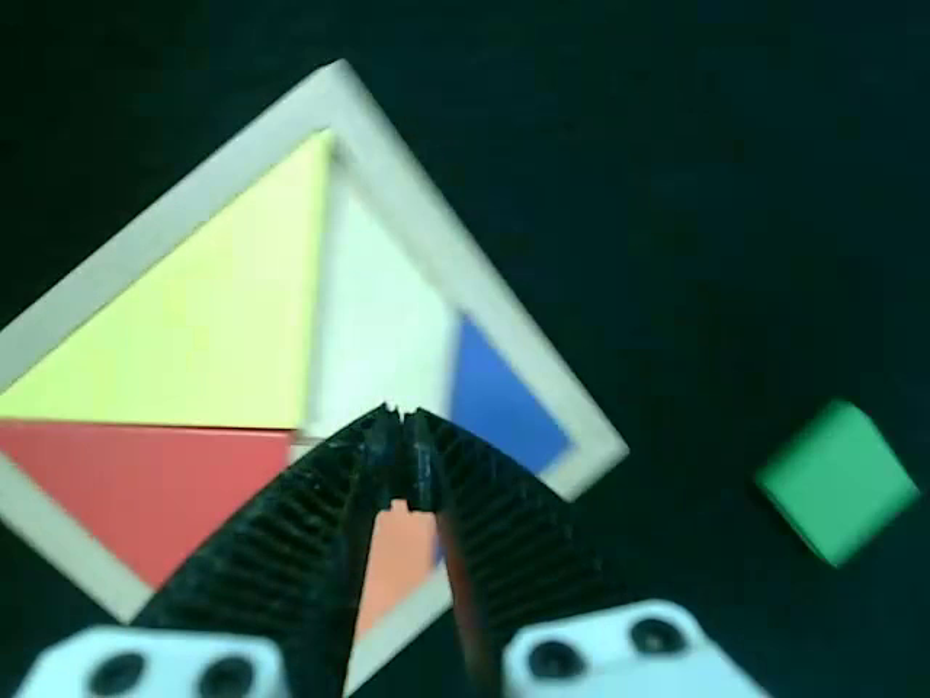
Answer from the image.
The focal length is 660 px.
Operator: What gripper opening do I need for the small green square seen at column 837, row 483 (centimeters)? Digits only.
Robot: 3.8
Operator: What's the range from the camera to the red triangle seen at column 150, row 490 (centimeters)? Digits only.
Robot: 16.0
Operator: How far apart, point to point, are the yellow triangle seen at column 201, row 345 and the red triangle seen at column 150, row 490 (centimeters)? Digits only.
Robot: 3.7
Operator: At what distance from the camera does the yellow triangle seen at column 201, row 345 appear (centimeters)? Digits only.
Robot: 16.0
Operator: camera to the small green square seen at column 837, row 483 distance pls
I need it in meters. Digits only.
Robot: 0.198
